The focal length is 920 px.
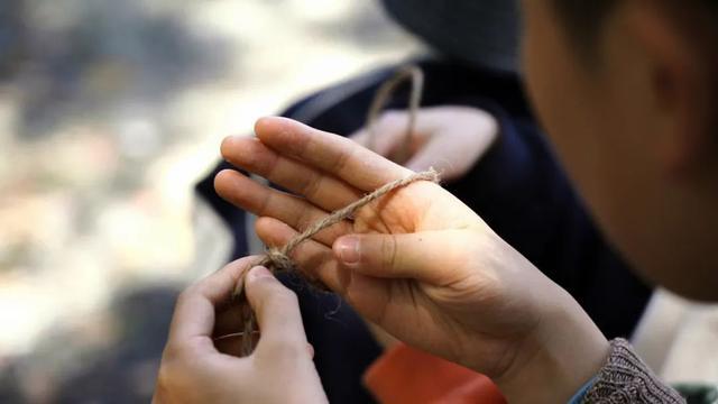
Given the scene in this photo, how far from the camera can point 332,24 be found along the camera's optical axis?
143 centimetres

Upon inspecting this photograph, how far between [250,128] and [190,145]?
0.31 ft

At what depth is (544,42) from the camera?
449 mm

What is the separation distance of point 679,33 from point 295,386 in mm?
288

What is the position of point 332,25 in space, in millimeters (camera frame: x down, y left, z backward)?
(-273, 41, -1426)

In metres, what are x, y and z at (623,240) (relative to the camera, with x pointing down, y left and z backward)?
(0.02, -0.13, -0.47)

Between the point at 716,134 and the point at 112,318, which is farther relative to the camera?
the point at 112,318

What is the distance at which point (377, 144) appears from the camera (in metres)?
0.87

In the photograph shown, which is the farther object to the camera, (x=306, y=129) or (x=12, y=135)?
(x=12, y=135)

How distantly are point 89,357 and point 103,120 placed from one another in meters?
0.34

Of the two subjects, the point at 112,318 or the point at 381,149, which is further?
the point at 112,318

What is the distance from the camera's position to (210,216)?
0.98 m

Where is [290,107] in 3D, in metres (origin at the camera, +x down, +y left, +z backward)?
(-0.10, 0.07, -0.99)

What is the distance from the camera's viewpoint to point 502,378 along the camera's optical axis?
63 centimetres

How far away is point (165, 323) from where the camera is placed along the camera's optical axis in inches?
45.0

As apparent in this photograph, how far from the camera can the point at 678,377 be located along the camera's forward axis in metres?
0.79

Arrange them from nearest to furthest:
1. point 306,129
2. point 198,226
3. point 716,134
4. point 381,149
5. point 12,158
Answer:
point 716,134
point 306,129
point 381,149
point 198,226
point 12,158

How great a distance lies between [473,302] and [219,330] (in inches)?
6.5

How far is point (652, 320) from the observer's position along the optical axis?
34.0 inches

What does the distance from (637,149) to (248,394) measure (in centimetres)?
26

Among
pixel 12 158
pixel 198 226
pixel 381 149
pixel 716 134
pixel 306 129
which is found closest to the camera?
pixel 716 134

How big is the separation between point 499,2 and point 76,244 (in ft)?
2.05

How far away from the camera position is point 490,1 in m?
1.02
